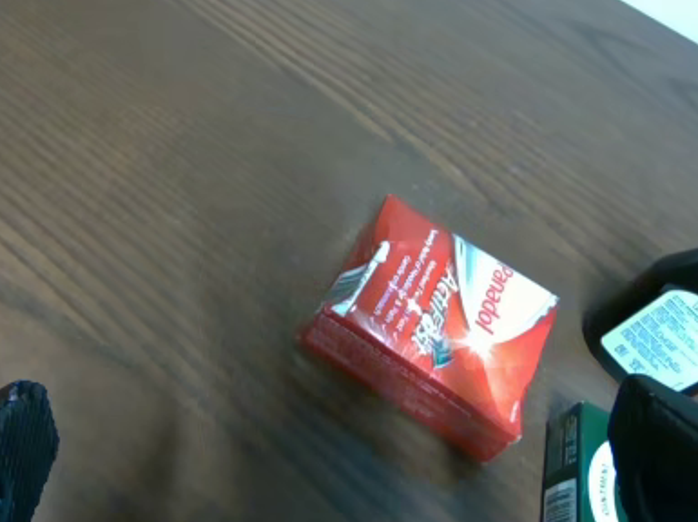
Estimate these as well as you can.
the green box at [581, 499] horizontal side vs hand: right
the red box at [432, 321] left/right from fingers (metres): 0.044 right
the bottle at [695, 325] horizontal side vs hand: right
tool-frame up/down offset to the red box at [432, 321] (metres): 0.064 down
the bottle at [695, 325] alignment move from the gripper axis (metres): 0.151 right / 0.073 down
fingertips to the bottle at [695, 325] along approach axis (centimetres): 11.6
